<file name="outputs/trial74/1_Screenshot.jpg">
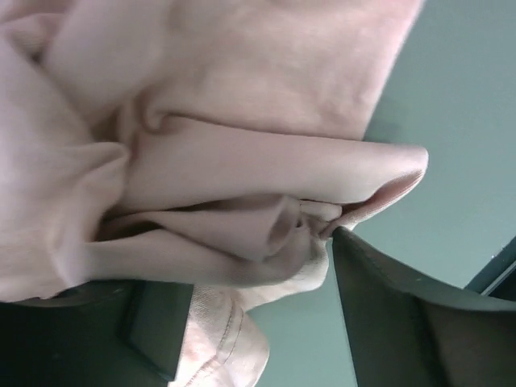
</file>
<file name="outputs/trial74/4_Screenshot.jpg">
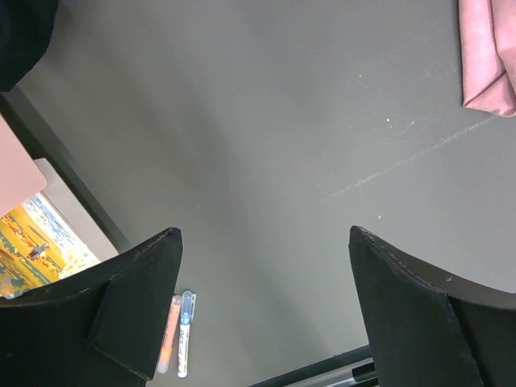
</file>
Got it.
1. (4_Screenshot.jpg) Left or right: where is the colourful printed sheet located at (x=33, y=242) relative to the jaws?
Left
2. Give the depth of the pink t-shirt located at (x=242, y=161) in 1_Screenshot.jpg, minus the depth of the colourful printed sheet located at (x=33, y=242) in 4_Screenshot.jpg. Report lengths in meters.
-0.193 m
